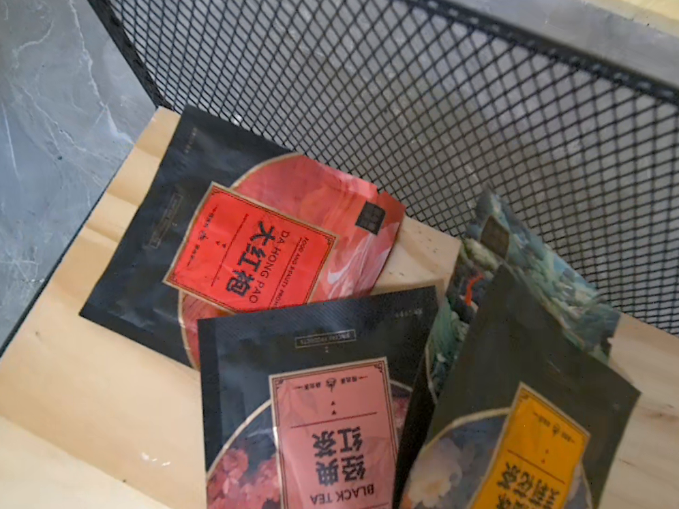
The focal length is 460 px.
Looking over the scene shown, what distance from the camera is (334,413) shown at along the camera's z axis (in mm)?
142

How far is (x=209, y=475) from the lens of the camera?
14.1 centimetres

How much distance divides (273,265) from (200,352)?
0.035m

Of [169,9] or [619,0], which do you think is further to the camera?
[619,0]

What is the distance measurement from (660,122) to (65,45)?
0.452m

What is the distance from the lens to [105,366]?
0.519 ft

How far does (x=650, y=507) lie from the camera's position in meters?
0.132

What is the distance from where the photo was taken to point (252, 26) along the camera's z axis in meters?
0.131

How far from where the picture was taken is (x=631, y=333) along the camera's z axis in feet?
0.487

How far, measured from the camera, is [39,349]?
0.531 ft

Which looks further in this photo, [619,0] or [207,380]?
[619,0]

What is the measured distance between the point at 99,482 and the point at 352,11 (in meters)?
0.147

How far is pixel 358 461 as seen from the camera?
5.40 inches

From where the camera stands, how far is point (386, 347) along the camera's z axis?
0.484 ft

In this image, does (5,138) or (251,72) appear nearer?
(251,72)

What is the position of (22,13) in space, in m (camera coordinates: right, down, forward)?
(-0.262, -0.186, 0.423)

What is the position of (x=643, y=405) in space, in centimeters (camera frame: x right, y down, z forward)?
(10.1, 4.7, 14.1)

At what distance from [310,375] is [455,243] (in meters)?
0.066

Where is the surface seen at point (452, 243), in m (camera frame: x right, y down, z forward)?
(0.041, -0.003, 0.162)

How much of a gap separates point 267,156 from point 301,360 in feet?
0.229
